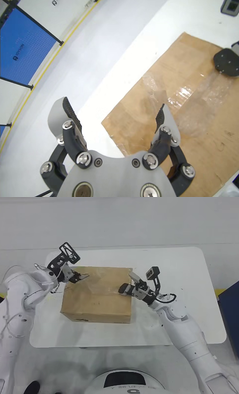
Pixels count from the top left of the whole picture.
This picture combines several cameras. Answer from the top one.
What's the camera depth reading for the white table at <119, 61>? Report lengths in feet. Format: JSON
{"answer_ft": 1.5}
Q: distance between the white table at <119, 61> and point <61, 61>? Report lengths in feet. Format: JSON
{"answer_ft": 6.9}
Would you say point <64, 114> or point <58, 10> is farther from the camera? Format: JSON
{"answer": "point <58, 10>"}
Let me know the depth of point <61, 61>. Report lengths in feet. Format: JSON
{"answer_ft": 6.6}
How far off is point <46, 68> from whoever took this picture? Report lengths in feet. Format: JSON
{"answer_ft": 7.4}
